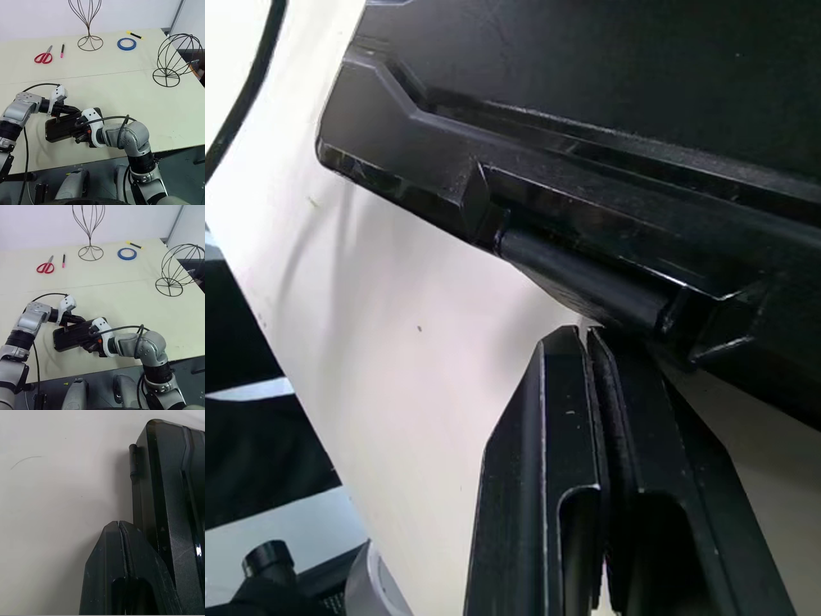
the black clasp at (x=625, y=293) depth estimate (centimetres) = 6.6
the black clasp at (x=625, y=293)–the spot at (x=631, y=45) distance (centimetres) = 3.7
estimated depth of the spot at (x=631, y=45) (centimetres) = 7.2
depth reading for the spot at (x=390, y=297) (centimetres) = 14.5
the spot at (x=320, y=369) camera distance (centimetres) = 16.4
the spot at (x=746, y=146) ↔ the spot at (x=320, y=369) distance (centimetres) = 14.4
